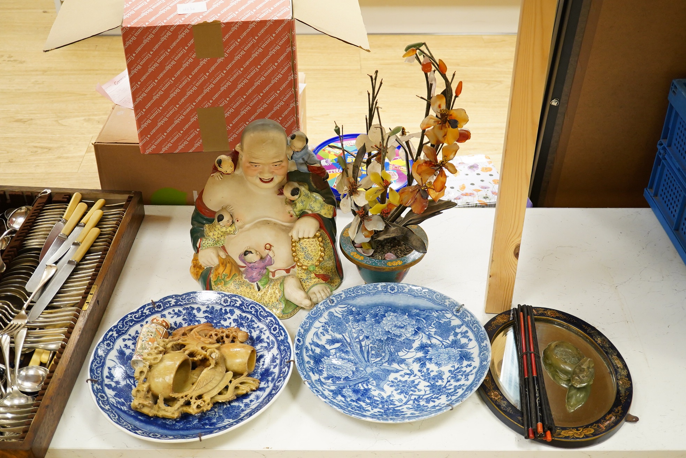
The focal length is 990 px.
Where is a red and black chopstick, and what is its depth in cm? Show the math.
Pixel: (532, 378)
Opposite edges: (520, 305), (541, 438)
Size in pixels = √((541 − 520)² + (438 − 305)²) = 135 px
True size ≈ 20.2 cm
Distance = focal length × true size ÷ size in pixels = 990 × 20.2 ÷ 135 = 148.1 cm
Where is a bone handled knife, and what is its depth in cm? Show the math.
Pixel: (62, 275)
Opposite edges: (29, 320), (97, 228)
Size in pixels = √((97 − 29)² + (320 − 228)²) = 114 px
True size ≈ 18.8 cm
Distance = focal length × true size ÷ size in pixels = 990 × 18.8 ÷ 114 = 163.3 cm
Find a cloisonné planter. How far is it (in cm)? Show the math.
Pixel: (381, 266)
Opposite edges: (343, 255), (420, 260)
Size in pixels = √((420 − 343)² + (260 − 255)²) = 77 px
True size ≈ 12.6 cm
Distance = focal length × true size ÷ size in pixels = 990 × 12.6 ÷ 77 = 162.0 cm
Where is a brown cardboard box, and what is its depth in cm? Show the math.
Pixel: (153, 167)
Opposite edges: (97, 163), (305, 130)
Size in pixels = √((305 − 97)² + (163 − 130)²) = 211 px
True size ≈ 38.8 cm
Distance = focal length × true size ÷ size in pixels = 990 × 38.8 ÷ 211 = 182.0 cm
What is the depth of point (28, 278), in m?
1.65
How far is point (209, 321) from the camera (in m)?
1.59
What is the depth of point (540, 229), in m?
1.83
